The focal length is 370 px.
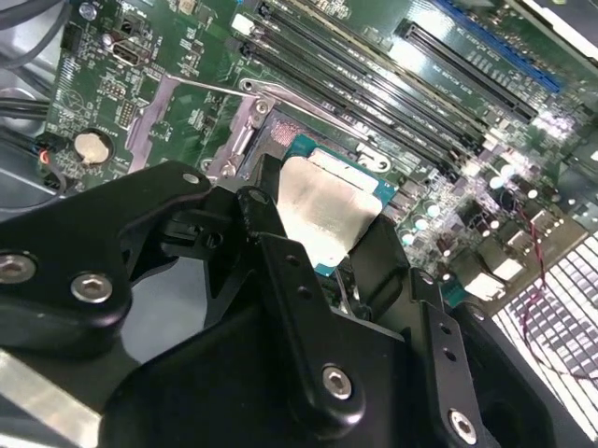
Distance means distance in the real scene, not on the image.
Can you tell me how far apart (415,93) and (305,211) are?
11.1 cm

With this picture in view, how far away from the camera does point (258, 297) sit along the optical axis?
85 millimetres

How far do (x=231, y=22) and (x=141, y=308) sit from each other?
0.164 meters

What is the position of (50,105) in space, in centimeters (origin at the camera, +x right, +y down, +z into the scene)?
(-14.5, -6.8, 21.6)

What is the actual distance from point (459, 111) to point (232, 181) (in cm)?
15.3

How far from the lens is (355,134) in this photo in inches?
8.72

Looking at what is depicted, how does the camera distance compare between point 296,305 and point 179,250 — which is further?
point 179,250

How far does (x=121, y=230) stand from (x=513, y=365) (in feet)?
0.335

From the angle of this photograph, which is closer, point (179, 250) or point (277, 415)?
point (277, 415)

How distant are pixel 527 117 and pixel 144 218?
0.213 m

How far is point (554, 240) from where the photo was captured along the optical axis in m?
0.232

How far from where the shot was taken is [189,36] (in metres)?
0.195

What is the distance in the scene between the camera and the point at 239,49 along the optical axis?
185mm

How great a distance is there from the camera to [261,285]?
0.084m

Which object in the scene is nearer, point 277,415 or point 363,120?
point 277,415

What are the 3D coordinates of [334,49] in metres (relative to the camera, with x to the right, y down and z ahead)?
(0.020, -0.092, 0.196)

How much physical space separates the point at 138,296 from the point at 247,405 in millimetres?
178

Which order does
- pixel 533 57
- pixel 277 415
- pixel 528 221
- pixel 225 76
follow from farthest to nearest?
1. pixel 528 221
2. pixel 225 76
3. pixel 533 57
4. pixel 277 415

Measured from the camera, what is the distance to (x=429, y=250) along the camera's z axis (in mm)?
268

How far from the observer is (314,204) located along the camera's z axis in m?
0.146

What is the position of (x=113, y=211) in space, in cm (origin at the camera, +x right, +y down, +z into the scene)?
(-4.0, -0.2, 8.0)

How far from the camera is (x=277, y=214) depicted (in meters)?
0.109

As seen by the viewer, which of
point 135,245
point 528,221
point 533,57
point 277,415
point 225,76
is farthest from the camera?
point 528,221
